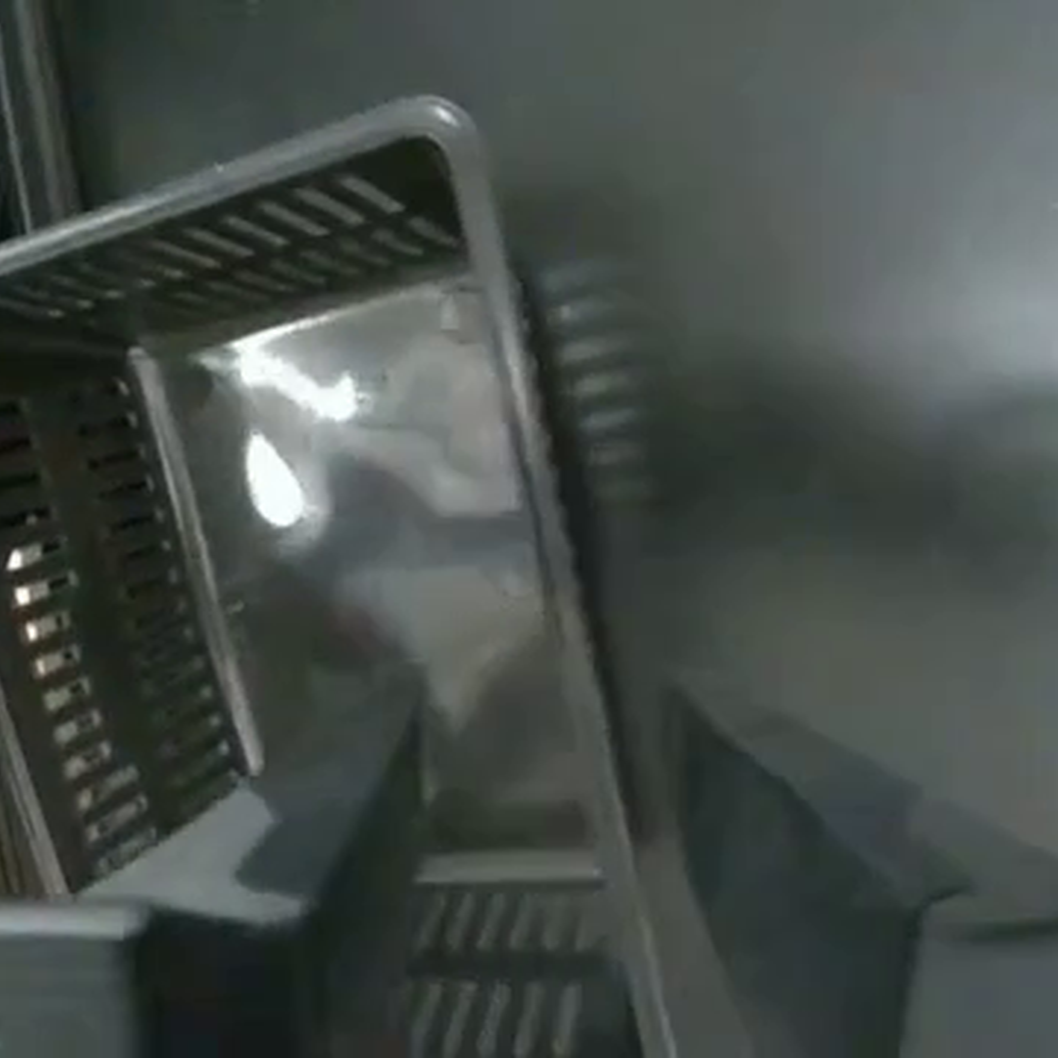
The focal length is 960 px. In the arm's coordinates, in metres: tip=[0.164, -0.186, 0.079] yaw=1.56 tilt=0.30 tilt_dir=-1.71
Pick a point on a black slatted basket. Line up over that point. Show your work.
Black slatted basket: pixel (251, 501)
Going straight down, the gripper lands at: (639, 512)
Gap right in the picture ≈ -0.084 m
Gap up in the picture ≈ -0.005 m
Picture right, in the arm's axes = (cos(yaw), sin(yaw)) = (cos(1.56), sin(1.56)) = (0.011, 1.000)
Picture up, in the arm's axes = (-sin(yaw), cos(yaw)) = (-1.000, 0.011)
Move = gap right * picture right + gap up * picture up = -0.084 * (0.011, 1.000) + (-0.005) * (-1.000, 0.011) = (0.004, -0.084) m
New position = tip + move = (0.164, -0.186) + (0.004, -0.084) = (0.168, -0.270) m
Length of the move = sqrt(0.004^2 + (-0.084)^2) = 0.084 m
Lined up to begin with (within 0.02 m)? 0.084 >= 0.02, so no
